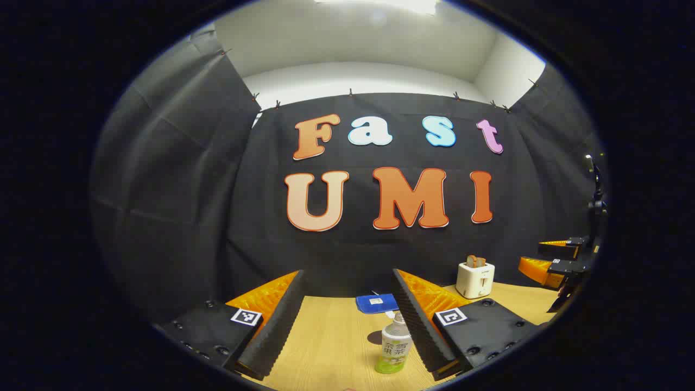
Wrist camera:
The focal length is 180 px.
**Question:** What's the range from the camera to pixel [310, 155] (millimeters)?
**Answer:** 822

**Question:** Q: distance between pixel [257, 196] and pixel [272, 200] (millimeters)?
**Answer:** 91

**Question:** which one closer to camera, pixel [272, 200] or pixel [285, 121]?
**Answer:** pixel [272, 200]

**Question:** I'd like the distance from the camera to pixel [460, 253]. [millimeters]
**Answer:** 616

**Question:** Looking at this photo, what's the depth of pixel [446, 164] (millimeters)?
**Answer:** 709

